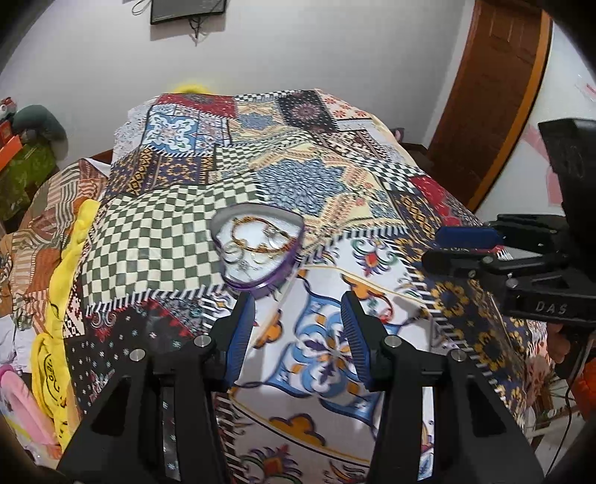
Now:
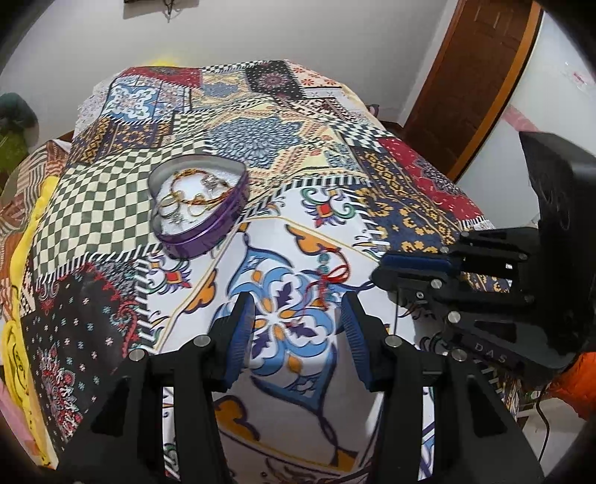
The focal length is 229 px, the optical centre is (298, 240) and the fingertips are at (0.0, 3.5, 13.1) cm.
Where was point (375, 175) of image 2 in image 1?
[410, 219]
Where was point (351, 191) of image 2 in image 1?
[391, 241]
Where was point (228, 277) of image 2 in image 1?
[293, 318]
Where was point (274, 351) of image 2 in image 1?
[337, 378]
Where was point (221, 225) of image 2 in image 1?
[282, 271]
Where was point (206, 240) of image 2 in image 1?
[270, 284]
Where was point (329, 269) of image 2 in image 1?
[377, 312]
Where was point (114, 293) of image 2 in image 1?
[182, 329]
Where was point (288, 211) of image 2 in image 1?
[342, 262]
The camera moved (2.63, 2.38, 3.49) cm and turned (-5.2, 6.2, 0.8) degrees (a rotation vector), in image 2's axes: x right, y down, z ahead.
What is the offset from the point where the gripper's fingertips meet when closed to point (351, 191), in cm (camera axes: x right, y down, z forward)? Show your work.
Same point in image 1: (391, 241)
Lens distortion: too large to triangulate
Depth ≈ 20.6 cm
Right of the camera ≈ 4.9 cm
Down from the camera ≈ -4.5 cm
Offset = (right, down, depth) - fingertips = (4.9, -4.5, 20.6) - (0.0, 3.5, 13.1) = (4.9, -8.0, 7.5) cm
Is that point where the fingertips would close? no
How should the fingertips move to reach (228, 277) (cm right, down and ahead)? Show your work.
Same point in image 1: (293, 318)
Lens distortion: too large to triangulate
Depth ≈ 15.8 cm
Right of the camera ≈ -5.1 cm
Down from the camera ≈ 2.7 cm
Offset = (right, down, depth) - fingertips = (-5.1, 2.7, 15.8) - (0.0, 3.5, 13.1) = (-5.1, -0.8, 2.7) cm
Is that point where the fingertips would close? no
